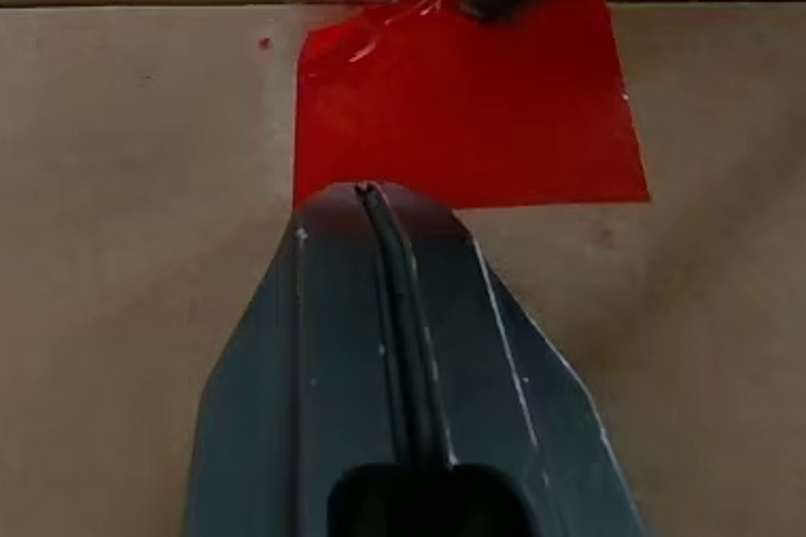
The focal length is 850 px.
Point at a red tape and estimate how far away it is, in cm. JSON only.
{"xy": [423, 98], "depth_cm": 11.5}
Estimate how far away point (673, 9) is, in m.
0.118
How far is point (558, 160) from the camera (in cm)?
10.9
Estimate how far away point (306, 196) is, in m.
0.108
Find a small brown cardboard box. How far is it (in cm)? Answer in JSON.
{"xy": [771, 325], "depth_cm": 9.3}
